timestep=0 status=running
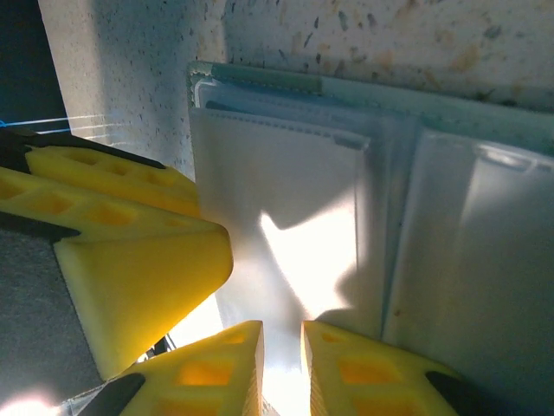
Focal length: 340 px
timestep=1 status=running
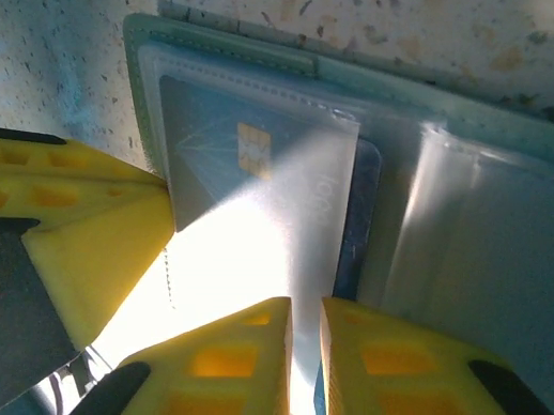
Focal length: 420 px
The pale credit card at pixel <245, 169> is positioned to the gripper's left.
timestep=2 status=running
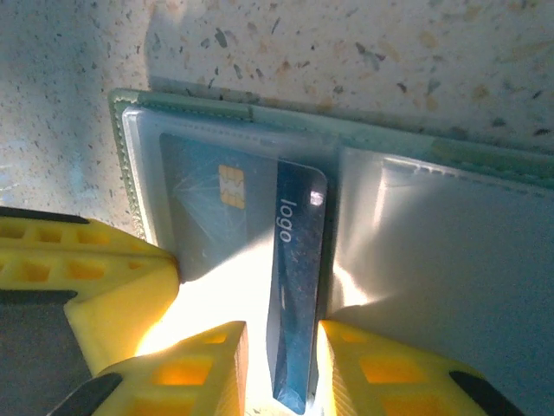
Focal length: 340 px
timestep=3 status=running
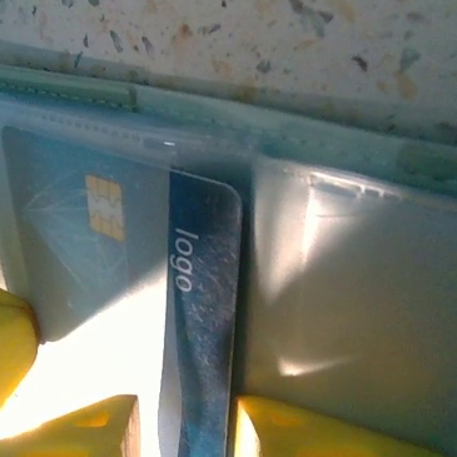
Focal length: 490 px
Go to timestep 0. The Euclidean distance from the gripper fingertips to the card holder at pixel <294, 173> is 5 cm.
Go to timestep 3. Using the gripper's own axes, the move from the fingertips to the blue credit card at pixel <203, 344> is 0 cm right, 2 cm up and 0 cm forward.
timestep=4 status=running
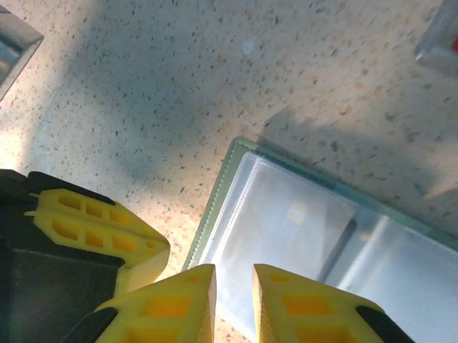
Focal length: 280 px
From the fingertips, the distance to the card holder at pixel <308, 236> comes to 6 cm.
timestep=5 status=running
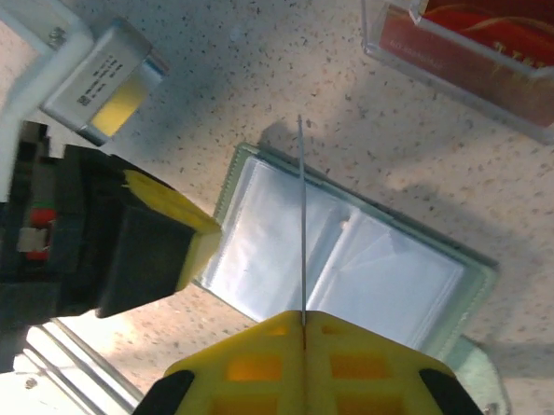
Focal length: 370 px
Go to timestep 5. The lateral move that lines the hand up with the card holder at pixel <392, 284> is 5 cm right.
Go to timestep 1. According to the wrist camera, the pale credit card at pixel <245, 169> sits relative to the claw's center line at 3 cm up.
